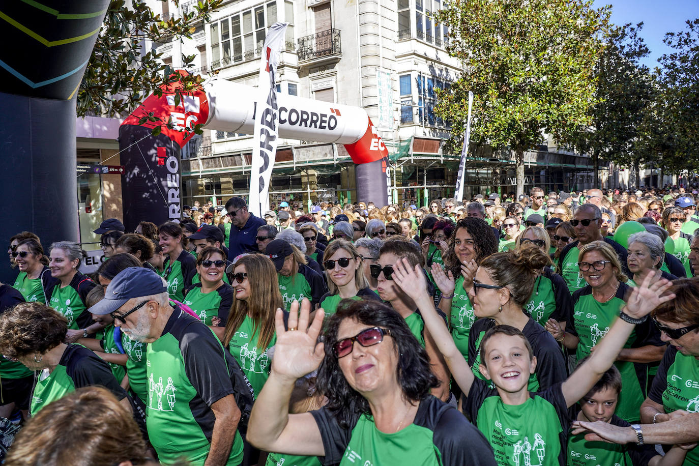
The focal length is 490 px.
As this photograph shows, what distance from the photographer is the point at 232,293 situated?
4.59 meters

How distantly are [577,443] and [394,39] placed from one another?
21573mm

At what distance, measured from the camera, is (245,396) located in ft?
9.71

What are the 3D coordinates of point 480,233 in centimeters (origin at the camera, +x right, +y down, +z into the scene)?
(125, 1, 470)

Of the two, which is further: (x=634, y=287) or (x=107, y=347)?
(x=107, y=347)

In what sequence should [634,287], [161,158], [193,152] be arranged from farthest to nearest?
1. [193,152]
2. [161,158]
3. [634,287]

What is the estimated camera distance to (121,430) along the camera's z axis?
1513mm

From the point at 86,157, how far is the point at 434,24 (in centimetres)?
1682

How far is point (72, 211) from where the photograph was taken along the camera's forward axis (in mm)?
6578

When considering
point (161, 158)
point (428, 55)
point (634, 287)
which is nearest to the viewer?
point (634, 287)

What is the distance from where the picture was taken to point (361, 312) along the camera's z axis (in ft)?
6.75

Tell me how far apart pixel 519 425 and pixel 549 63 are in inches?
831

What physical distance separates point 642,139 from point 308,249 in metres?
23.6

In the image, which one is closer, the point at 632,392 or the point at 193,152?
the point at 632,392

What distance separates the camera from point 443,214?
11.6 metres

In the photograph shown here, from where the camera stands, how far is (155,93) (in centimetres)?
730

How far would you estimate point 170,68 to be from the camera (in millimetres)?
7516

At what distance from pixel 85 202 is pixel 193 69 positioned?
1410 cm

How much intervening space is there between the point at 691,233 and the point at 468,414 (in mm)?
6039

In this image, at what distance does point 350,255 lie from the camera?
171 inches

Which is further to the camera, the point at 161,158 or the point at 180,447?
the point at 161,158

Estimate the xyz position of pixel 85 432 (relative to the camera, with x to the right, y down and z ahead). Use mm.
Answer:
(-770, 583, 1440)

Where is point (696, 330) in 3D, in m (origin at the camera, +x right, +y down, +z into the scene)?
(1.87, 0.52, 2.66)
